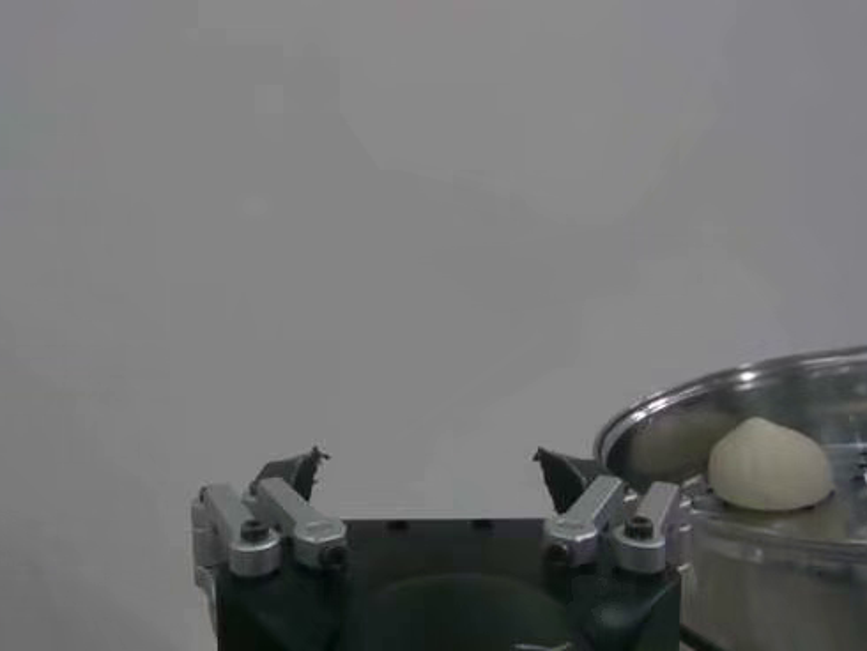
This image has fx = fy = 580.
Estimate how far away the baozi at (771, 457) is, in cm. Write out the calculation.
Actual span ≈ 6.1 cm
Edges: (771, 421), (771, 512)
Apparent span = 512 − 421 = 91 px
Distance = focal length × actual span ÷ apparent span = 580 × 6.1 ÷ 91 = 38.9 cm
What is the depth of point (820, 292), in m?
0.623
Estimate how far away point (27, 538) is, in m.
0.669
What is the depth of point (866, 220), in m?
0.609
